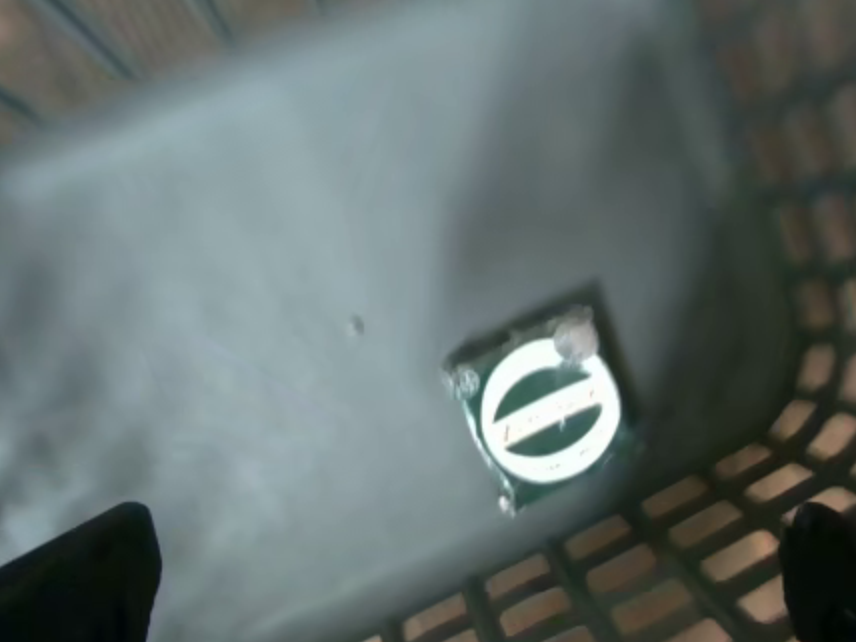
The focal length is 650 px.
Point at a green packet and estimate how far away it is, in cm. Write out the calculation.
Position in the image: (529, 379)
Opposite edges: (511, 326), (578, 478)
Span in pixels = sqrt((578 - 511)^2 + (478 - 326)^2) = 166 px
Physical span: about 7.0 cm
Depth = focal length * physical span / span in pixels = 650 * 7.0 / 166 = 27.4 cm
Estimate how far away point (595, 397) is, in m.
0.273
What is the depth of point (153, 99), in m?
0.240
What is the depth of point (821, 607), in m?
0.082
